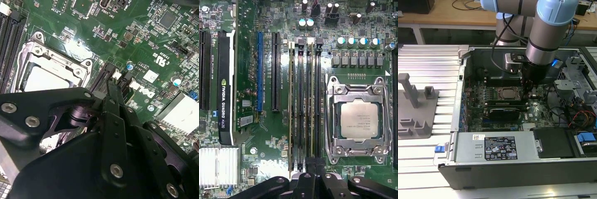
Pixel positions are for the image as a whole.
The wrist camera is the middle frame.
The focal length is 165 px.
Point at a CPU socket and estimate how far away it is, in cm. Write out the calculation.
Location: (359, 119)
Edge pixels: (324, 119), (388, 118)
Span in pixels = sqrt((388 - 324)^2 + (119 - 118)^2) = 64 px
Physical span ≈ 7.7 cm
Distance = focal length * physical span / span in pixels = 165 * 7.7 / 64 = 19.9 cm
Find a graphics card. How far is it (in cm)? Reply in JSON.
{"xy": [226, 83], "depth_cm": 12.2}
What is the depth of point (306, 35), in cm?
19.6
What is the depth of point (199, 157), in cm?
17.6
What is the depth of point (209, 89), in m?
0.189
